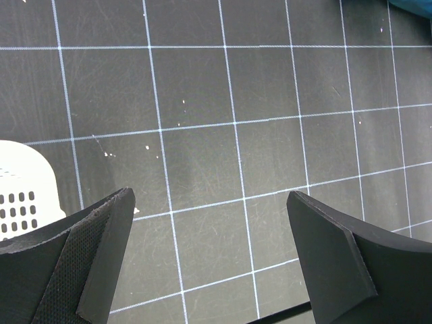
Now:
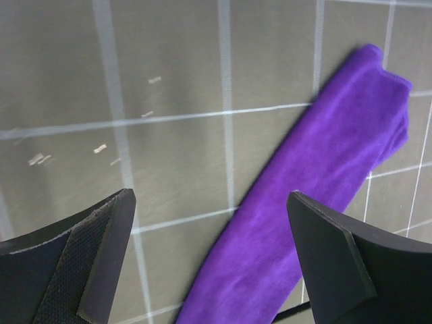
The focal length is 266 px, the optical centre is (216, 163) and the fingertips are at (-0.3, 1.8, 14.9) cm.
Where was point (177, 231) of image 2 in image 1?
[203, 214]
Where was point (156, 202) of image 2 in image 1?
[186, 189]
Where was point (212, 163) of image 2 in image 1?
[227, 160]
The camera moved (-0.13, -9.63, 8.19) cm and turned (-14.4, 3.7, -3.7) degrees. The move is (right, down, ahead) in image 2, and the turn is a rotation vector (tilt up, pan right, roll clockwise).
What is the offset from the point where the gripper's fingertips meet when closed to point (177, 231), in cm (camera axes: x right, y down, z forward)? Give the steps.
Same point in image 1: (203, 214)
Lens distortion: small
Corrected for the turn = (203, 214) rotated by (14.4, -3.7, 3.7) degrees = (185, 145)
Shift in y = 145 - 231 = -86 px
Pixels from centre = 145 - 163 = -18 px
Depth = (focal length * move down - pixels from centre * move ahead) / shift = (266 * (-9.63) - (-18) * 8.19) / (-86) = (-2561.58 - (-147.42)) / (-86) = -2414.16 / (-86) = 28.1 cm
Right of the camera = (x - centre x) * depth / focal length = (177 - 216) * 28.1 / 266 = -4.1 cm
Down from the camera = (y - centre y) * depth / focal length = (231 - 163) * 28.1 / 266 = 7.2 cm
Offset = (right, down, depth) - fingertips = (-4.1, 7.2, 28.1) - (-0.3, 1.8, 14.9) = (-3.8, 5.4, 13.2) cm
Between the fingers? no
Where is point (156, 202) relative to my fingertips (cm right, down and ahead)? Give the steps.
Same point in image 1: (186, 189)
Lens distortion: small
Corrected for the turn = (186, 189) rotated by (14.4, -3.7, 3.7) degrees = (169, 119)
Shift in y = 119 - 202 = -83 px
Pixels from centre = 119 - 163 = -44 px
Depth = (focal length * move down - pixels from centre * move ahead) / shift = (266 * (-9.63) - (-44) * 8.19) / (-83) = (-2561.58 - (-360.36)) / (-83) = -2201.22 / (-83) = 26.5 cm
Right of the camera = (x - centre x) * depth / focal length = (156 - 216) * 26.5 / 266 = -6.0 cm
Down from the camera = (y - centre y) * depth / focal length = (202 - 163) * 26.5 / 266 = 3.9 cm
Offset = (right, down, depth) - fingertips = (-6.0, 3.9, 26.5) - (-0.3, 1.8, 14.9) = (-5.7, 2.1, 11.6) cm
Between the fingers? no
